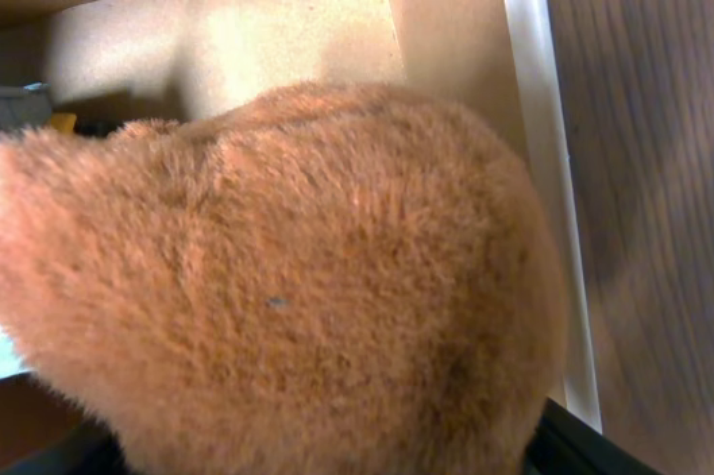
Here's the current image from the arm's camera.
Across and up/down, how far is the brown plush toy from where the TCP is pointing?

10 mm left, 41 mm up

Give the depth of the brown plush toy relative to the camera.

62 mm

